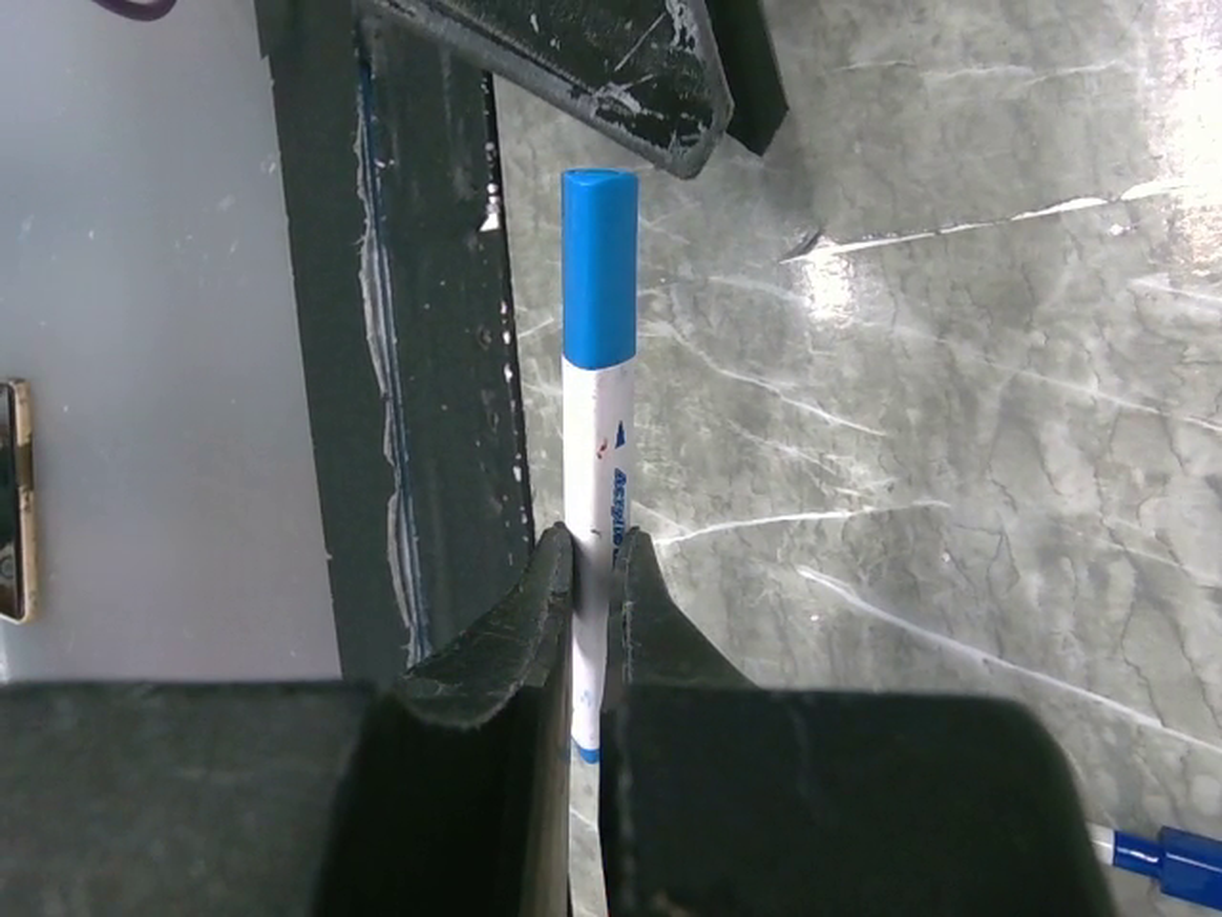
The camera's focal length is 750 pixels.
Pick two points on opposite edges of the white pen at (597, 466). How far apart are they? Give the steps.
Actual span ≈ 1.2 cm
Edge pixels: (564, 466), (632, 466)
Span in pixels = 632 - 564 = 68 px
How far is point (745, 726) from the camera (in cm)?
3.3
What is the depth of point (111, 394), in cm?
43.4
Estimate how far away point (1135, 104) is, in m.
0.183
